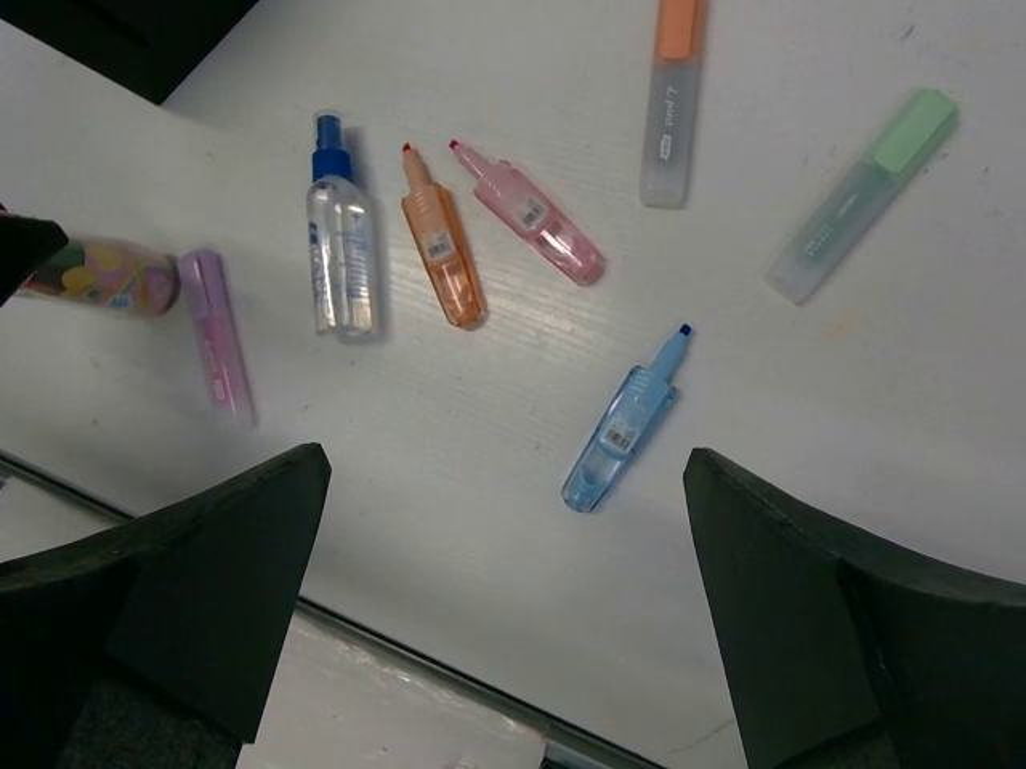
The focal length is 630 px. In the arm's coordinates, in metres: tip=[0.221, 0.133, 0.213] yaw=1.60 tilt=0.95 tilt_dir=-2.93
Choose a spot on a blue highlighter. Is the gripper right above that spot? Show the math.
Blue highlighter: pixel (626, 425)
Going straight down, the gripper lands at: (605, 435)
Gap right in the picture ≈ 0.010 m
Gap up in the picture ≈ 0.006 m
Picture right, in the arm's axes = (cos(yaw), sin(yaw)) = (cos(1.60), sin(1.60)) = (-0.029, 1.000)
Picture up, in the arm's axes = (-sin(yaw), cos(yaw)) = (-1.000, -0.029)
Move = gap right * picture right + gap up * picture up = 0.010 * (-0.029, 1.000) + 0.006 * (-1.000, -0.029) = (-0.006, 0.010) m
Target = tip + move = (0.221, 0.133) + (-0.006, 0.010) = (0.215, 0.143) m
Distance to move = sqrt((-0.006)^2 + 0.010^2) = 0.012 m
Lined up (within 0.02 m)? 0.012 < 0.02, so yes
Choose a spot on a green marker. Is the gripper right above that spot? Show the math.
Green marker: pixel (866, 193)
Going straight down, the gripper lands at: (605, 435)
Gap right in the picture ≈ 0.128 m
Gap up in the picture ≈ 0.120 m
Picture right, in the arm's axes = (cos(yaw), sin(yaw)) = (cos(1.60), sin(1.60)) = (-0.029, 1.000)
Picture up, in the arm's axes = (-sin(yaw), cos(yaw)) = (-1.000, -0.029)
Move = gap right * picture right + gap up * picture up = 0.128 * (-0.029, 1.000) + 0.120 * (-1.000, -0.029) = (-0.124, 0.125) m
Target = tip + move = (0.221, 0.133) + (-0.124, 0.125) = (0.097, 0.258) m
Distance to move = sqrt((-0.124)^2 + 0.125^2) = 0.176 m
Lined up (within 0.02 m)? 0.176 >= 0.02, so no
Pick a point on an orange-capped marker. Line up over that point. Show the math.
Orange-capped marker: pixel (674, 95)
Going straight down, the gripper lands at: (605, 435)
Gap right in the picture ≈ 0.036 m
Gap up in the picture ≈ 0.180 m
Picture right, in the arm's axes = (cos(yaw), sin(yaw)) = (cos(1.60), sin(1.60)) = (-0.029, 1.000)
Picture up, in the arm's axes = (-sin(yaw), cos(yaw)) = (-1.000, -0.029)
Move = gap right * picture right + gap up * picture up = 0.036 * (-0.029, 1.000) + 0.180 * (-1.000, -0.029) = (-0.181, 0.031) m
Target = tip + move = (0.221, 0.133) + (-0.181, 0.031) = (0.040, 0.164) m
Distance to move = sqrt((-0.181)^2 + 0.031^2) = 0.184 m
Lined up already (within 0.02 m)? 0.184 >= 0.02, so no
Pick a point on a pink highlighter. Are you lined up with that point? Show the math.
Pink highlighter: pixel (529, 215)
Going straight down, the gripper lands at: (605, 435)
Gap right in the picture ≈ -0.041 m
Gap up in the picture ≈ 0.118 m
Picture right, in the arm's axes = (cos(yaw), sin(yaw)) = (cos(1.60), sin(1.60)) = (-0.029, 1.000)
Picture up, in the arm's axes = (-sin(yaw), cos(yaw)) = (-1.000, -0.029)
Move = gap right * picture right + gap up * picture up = -0.041 * (-0.029, 1.000) + 0.118 * (-1.000, -0.029) = (-0.117, -0.044) m
Target = tip + move = (0.221, 0.133) + (-0.117, -0.044) = (0.104, 0.089) m
Distance to move = sqrt((-0.117)^2 + (-0.044)^2) = 0.125 m
Lined up (within 0.02 m)? 0.125 >= 0.02, so no
